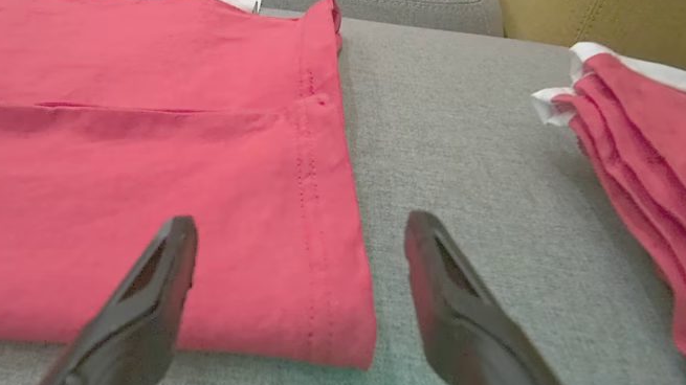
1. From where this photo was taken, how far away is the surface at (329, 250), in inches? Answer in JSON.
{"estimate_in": 6}
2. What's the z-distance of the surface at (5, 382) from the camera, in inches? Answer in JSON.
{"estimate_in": 5}
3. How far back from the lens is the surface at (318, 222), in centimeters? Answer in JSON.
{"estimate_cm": 15}
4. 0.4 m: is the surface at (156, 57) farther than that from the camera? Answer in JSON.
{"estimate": false}
